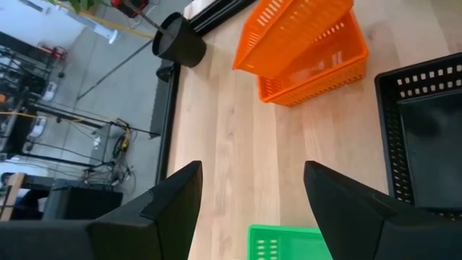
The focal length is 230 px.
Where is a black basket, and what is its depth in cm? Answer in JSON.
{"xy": [419, 89], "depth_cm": 26.0}
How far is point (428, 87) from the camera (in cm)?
25.6
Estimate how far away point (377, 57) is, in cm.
32.3
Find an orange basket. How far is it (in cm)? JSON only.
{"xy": [341, 53], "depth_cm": 35.5}
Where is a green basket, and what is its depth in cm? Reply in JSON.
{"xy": [278, 243], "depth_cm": 32.2}
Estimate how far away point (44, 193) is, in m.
2.513
